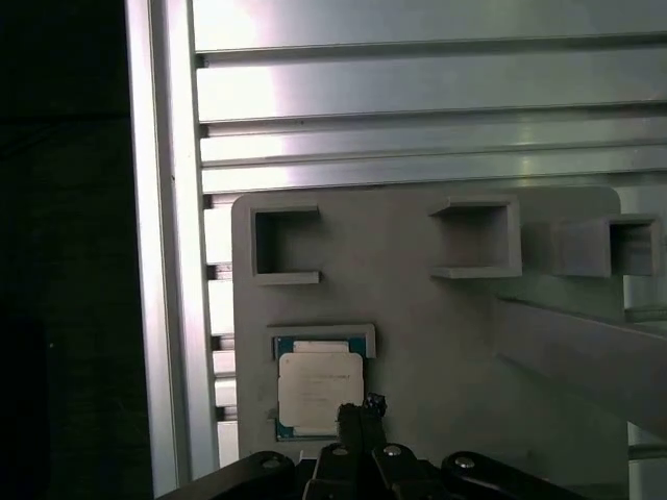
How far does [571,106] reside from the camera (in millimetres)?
235

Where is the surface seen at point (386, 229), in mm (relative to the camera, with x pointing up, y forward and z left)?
(14, 228, -30)

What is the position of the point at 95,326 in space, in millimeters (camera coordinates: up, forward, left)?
(-182, 1052, 608)

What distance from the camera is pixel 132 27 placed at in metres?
0.23

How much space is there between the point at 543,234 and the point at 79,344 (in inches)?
45.28

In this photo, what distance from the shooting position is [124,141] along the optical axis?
1054 mm

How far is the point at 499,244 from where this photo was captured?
200mm

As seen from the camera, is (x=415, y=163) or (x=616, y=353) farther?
(x=415, y=163)

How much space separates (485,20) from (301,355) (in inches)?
8.43

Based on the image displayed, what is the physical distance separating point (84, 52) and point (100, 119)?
0.18 metres

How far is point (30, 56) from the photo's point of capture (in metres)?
1.05

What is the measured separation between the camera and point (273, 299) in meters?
0.23

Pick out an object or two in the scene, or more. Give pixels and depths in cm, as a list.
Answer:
- cpu (320, 391): 21.1 cm

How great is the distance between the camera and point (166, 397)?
0.23 m

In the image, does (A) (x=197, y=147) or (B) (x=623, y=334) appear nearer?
(B) (x=623, y=334)

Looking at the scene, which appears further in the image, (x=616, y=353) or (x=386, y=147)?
(x=386, y=147)

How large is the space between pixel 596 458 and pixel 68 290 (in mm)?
1167

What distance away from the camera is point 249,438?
22.5 cm
